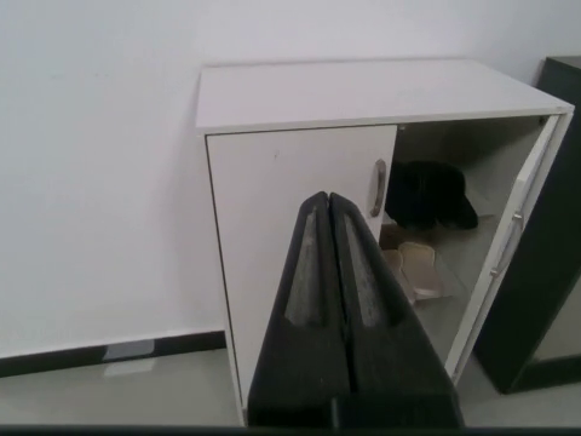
Guess how far the black slippers at pixel (433, 195) is from the lens. Answer: 727mm
Who's farther from the camera here, the beige slippers at pixel (419, 269) or the spot at (225, 349)? Answer: the spot at (225, 349)
Which is the closer of the two, the spot at (136, 280) or the spot at (160, 56)? Answer: the spot at (160, 56)
Please tell me whether the spot at (98, 408) or the spot at (11, 155) is farther from the camera. Answer: the spot at (98, 408)
